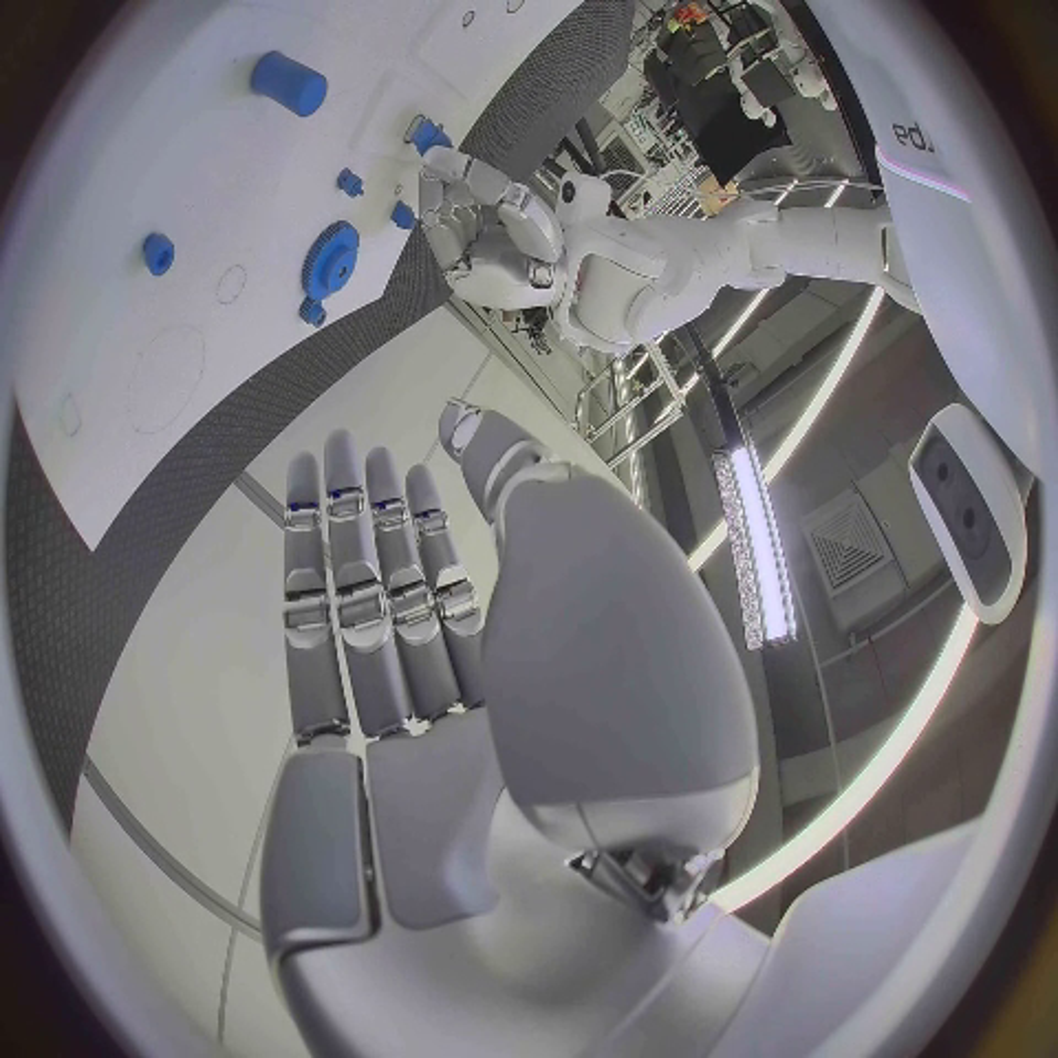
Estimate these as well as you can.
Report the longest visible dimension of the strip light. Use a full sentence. The true length of the strip light, not its pixel size, is 36.3cm.
